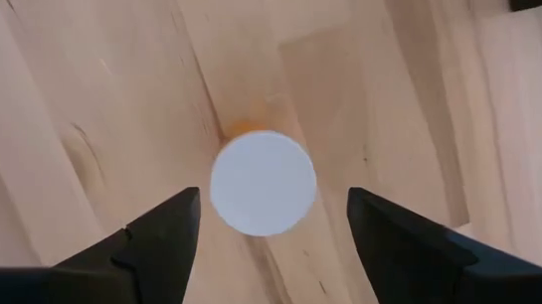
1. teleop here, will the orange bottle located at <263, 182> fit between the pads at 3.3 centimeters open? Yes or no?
no
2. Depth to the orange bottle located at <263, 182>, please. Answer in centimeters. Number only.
13.8
